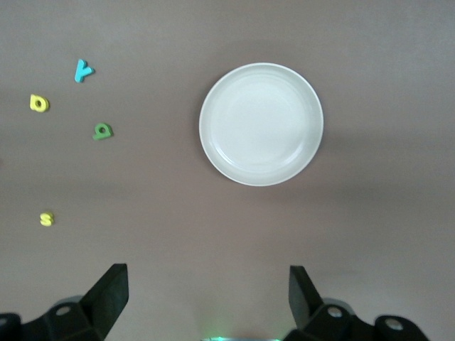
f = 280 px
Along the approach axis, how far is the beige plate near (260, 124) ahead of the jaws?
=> 0.308 metres.
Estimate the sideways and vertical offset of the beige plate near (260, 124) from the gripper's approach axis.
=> Right: 0.066 metres, up: 0.103 metres.
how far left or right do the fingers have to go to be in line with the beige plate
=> Right: 0.066 metres.
